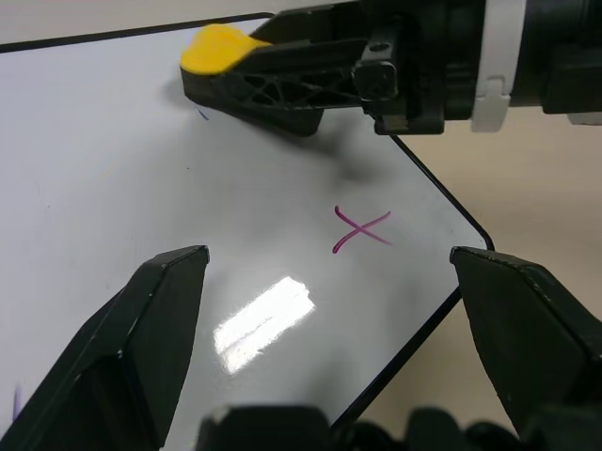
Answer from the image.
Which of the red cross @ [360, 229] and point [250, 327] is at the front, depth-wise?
point [250, 327]
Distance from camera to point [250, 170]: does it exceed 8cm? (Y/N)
Y
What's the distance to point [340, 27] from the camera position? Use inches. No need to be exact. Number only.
6
